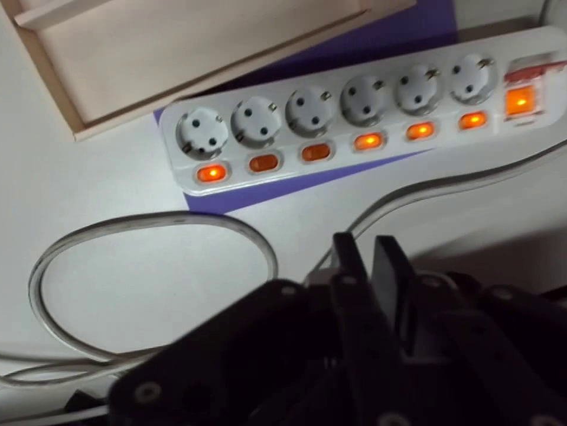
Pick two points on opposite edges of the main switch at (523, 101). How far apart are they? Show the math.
Real size ≈ 2.4 cm
Opposite edges: (505, 101), (535, 101)
Apparent size = 535 - 505 = 30 px
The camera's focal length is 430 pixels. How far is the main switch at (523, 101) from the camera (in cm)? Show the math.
Distance = focal length · real size / apparent size = 430 · 2.4 / 30 = 34.4 cm
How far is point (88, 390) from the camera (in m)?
0.428
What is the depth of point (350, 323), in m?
0.099
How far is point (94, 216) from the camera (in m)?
0.380
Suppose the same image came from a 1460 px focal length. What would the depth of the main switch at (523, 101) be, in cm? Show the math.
Distance = focal length · real size / apparent size = 1460 · 2.4 / 30 = 116.8 cm
